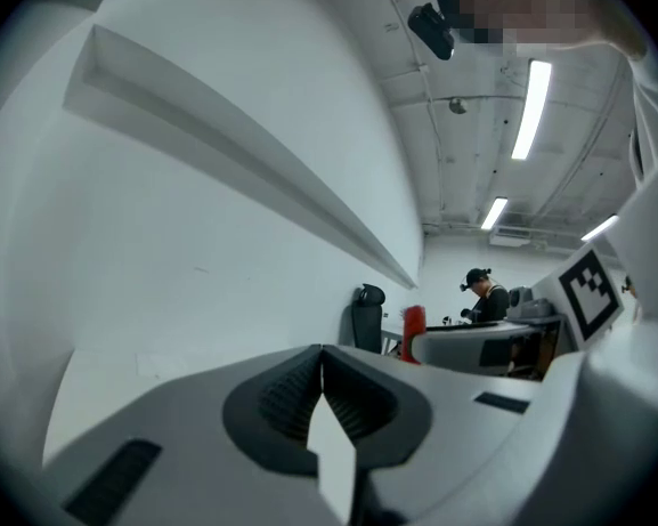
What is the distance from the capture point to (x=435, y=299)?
13.102ft

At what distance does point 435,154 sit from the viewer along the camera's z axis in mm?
1990

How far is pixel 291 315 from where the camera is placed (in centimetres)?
78.2

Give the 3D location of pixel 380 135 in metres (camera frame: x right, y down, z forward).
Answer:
(0.429, -1.055, 1.200)

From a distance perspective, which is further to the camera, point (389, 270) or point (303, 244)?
point (389, 270)

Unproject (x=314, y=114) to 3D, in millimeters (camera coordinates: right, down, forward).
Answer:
(-56, -595, 560)

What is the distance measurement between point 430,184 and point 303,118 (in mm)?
2926

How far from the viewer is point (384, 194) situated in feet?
4.29

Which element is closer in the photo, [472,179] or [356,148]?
[356,148]

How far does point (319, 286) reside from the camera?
3.118ft

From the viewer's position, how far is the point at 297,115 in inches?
19.42

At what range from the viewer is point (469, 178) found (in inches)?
91.80

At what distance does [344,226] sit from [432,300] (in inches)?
159.60

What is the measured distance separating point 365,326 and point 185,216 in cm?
122.9

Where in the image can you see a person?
(488, 294)

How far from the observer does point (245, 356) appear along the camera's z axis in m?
0.58

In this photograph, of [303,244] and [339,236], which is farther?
[339,236]

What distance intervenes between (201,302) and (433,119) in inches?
95.79
